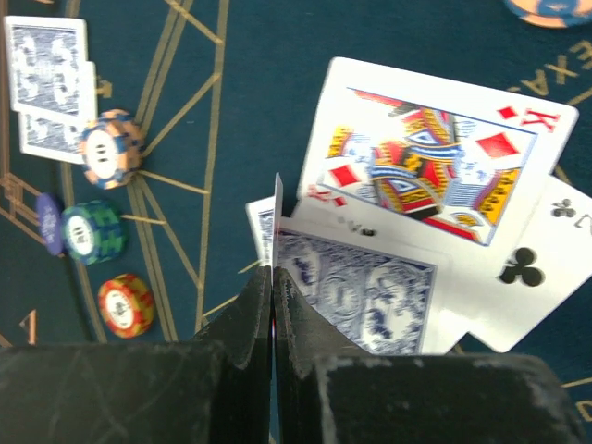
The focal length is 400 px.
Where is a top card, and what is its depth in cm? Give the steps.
Pixel: (434, 148)
Opposite edges: (313, 129), (541, 188)
Apparent size = √((541 - 313)² + (188 - 129)²) = 236 px
True size ≈ 8.9 cm
Depth = focal length · true size / apparent size = 400 · 8.9 / 236 = 15.1 cm
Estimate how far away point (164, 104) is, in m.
0.220
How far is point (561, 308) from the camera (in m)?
0.141
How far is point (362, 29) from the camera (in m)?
0.156
